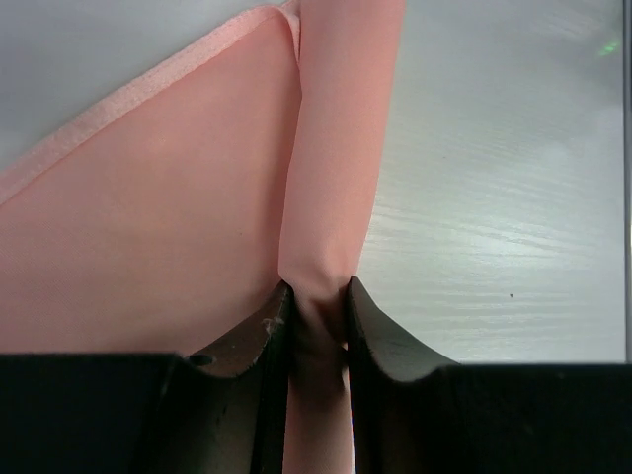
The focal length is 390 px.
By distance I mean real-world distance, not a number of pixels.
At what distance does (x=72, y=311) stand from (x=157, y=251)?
3.2 cm

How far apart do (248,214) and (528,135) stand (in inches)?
6.50

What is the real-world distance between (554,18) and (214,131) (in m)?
0.220

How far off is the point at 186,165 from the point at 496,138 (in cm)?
15.8

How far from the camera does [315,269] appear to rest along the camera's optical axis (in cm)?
13.4

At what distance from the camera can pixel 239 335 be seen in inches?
3.69

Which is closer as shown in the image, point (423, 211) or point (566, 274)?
point (423, 211)

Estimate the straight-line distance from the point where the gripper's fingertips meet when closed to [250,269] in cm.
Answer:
2.6

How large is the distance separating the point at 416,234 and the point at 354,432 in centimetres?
9.6

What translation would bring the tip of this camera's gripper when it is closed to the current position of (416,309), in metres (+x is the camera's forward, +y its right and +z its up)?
(0.027, 0.045, -0.014)

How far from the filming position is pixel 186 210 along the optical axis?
14.0cm

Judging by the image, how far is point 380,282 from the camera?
170mm

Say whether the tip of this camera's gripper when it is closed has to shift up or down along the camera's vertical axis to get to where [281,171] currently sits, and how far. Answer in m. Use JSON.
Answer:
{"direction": "up", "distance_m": 0.046}

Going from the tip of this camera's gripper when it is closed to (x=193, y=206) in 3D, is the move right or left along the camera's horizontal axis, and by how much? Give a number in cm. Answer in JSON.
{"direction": "left", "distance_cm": 4.5}

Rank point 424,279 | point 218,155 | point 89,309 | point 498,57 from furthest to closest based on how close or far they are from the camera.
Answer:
point 498,57 > point 424,279 > point 218,155 > point 89,309

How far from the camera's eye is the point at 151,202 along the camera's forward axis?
0.136 meters

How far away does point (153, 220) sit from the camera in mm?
136

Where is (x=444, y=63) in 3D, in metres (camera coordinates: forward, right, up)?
(0.194, 0.062, 0.089)

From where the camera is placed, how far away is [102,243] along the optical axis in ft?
0.422

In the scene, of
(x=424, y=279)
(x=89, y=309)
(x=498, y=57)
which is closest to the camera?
(x=89, y=309)

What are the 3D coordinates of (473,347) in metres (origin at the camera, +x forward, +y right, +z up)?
(0.188, 0.074, -0.053)

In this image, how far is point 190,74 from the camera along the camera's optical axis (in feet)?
0.473

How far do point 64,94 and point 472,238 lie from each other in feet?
0.592

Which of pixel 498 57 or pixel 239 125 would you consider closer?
pixel 239 125

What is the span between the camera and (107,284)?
0.421 ft

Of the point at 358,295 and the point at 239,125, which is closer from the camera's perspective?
the point at 358,295

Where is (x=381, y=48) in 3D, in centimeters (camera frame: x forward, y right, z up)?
(15.4, 2.4, 7.6)
